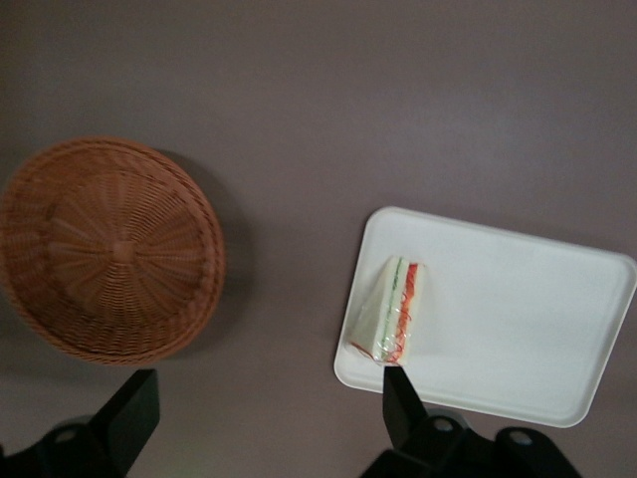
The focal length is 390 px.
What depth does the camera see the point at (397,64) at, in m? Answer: Approx. 0.480 m.
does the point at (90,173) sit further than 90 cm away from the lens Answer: No.
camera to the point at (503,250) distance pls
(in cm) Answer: Approx. 52.0 cm.
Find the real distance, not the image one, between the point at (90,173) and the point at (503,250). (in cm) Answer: Approx. 55.6 cm.
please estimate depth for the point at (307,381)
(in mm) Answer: Approx. 568 mm.
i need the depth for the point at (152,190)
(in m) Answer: Approx. 0.502 m.
